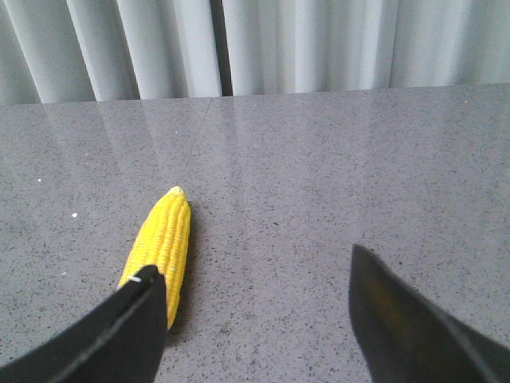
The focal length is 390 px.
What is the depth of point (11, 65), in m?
0.736
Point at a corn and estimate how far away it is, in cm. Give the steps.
Pixel: (160, 245)
Opposite edges: (133, 244), (185, 261)
Size in the image = sqrt((185 - 133)**2 + (261 - 244)**2) = 55 px
Real size ~ 4.7 cm
Depth = focal length * real size / size in the image = 390 * 4.7 / 55 = 33.3 cm
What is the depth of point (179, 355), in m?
0.301
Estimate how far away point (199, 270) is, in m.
0.372
